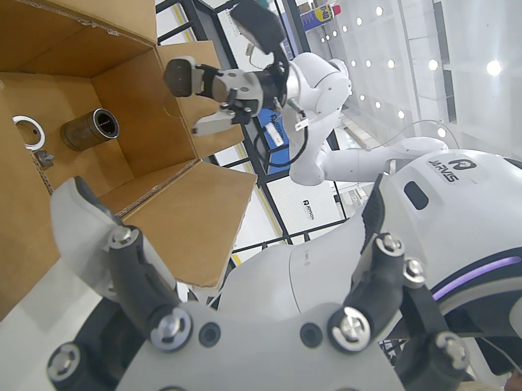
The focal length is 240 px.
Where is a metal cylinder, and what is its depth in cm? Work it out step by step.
Location: (97, 126)
Endpoints: (84, 115), (95, 145)
Size in pixels = √((95 − 84)² + (145 − 115)²) = 32 px
Physical size ≈ 4.8 cm
Distance from the camera = focal length × physical size / size in pixels = 240 × 4.8 / 32 = 36.0 cm
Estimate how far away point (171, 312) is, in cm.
6.1
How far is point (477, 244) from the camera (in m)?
0.272
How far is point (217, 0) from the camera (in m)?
2.758
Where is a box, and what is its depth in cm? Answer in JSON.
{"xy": [60, 25], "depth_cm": 26.7}
